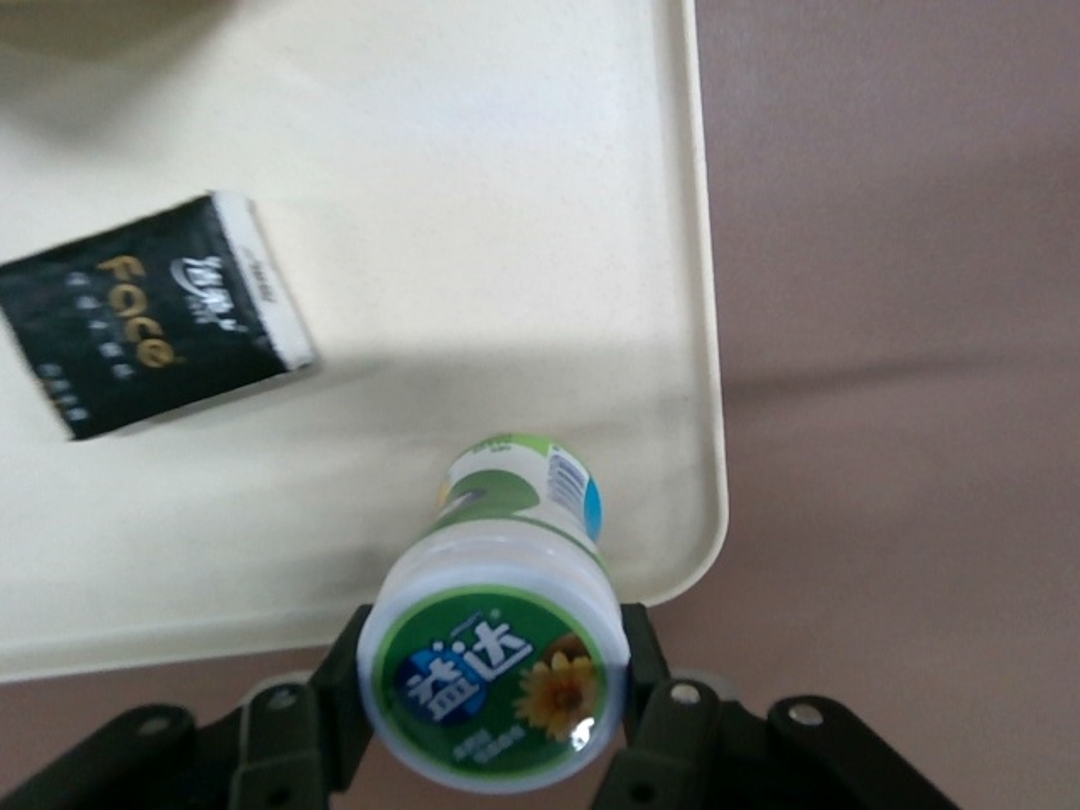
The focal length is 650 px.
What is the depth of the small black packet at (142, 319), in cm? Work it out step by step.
Real size ≈ 7.3 cm
Edge pixels: (26, 359), (277, 274)
Apparent size = √((277 - 26)² + (359 - 274)²) = 265 px
Distance = focal length × real size / apparent size = 650 × 7.3 / 265 = 17.9 cm
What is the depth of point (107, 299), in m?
0.179
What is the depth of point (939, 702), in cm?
25.2
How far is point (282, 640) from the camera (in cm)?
24.1
